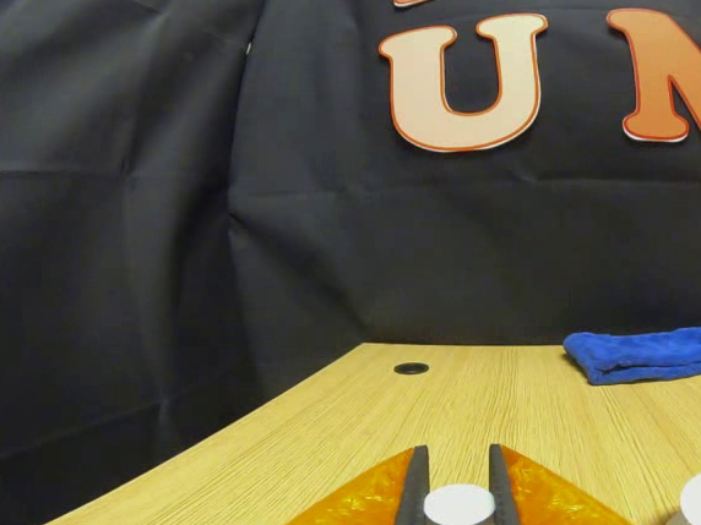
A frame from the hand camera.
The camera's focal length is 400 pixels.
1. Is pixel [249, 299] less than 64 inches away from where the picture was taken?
Yes.
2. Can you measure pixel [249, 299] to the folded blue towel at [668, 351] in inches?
Around 29.0 inches.
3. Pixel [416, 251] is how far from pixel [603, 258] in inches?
Around 13.2 inches.
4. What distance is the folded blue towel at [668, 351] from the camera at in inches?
Around 16.4 inches.
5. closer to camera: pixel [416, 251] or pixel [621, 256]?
Pixel [621, 256].
